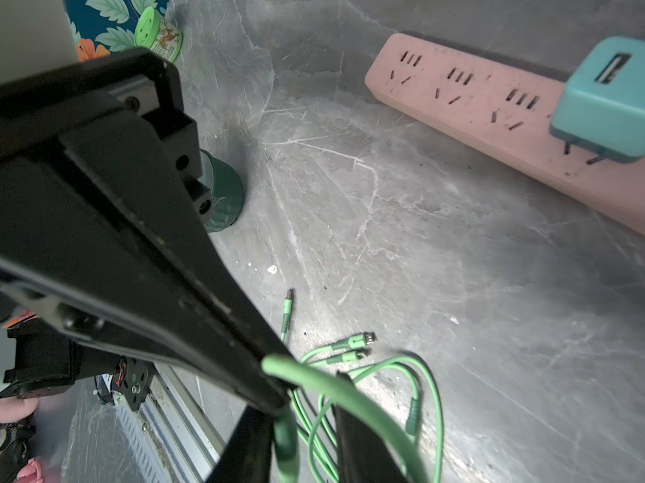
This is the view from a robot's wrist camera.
For the fingertips to be even with the teal charger block @ 613,109, the arm must advance 6.2 centimeters.
In the end effector frame, the vertical misalignment between the approach axis and the teal charger block @ 613,109 is 8.1 centimeters up.
Straight-line range from the fingertips to the pink power strip @ 489,103: 19.6 centimeters.
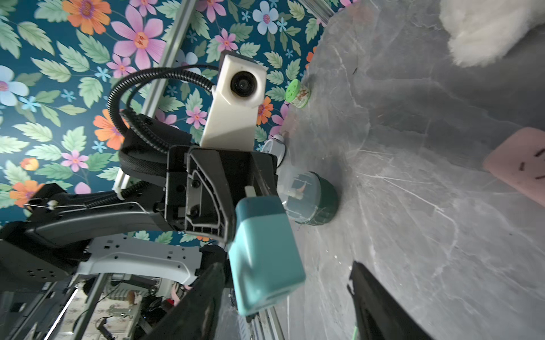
In the end effector frame, the vertical misalignment between the approach axis and the teal charger block @ 267,269 is 0.9 centimeters up.
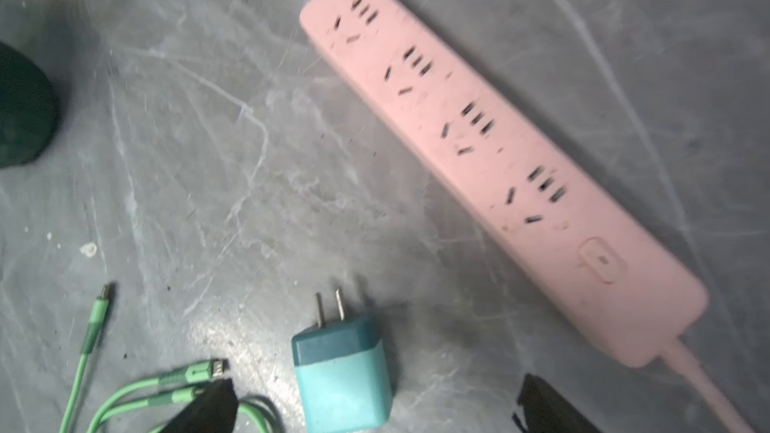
In the end effector frame, the vertical misalignment between the approach axis and the pink power strip @ 610,276 is 0.9 centimeters up.
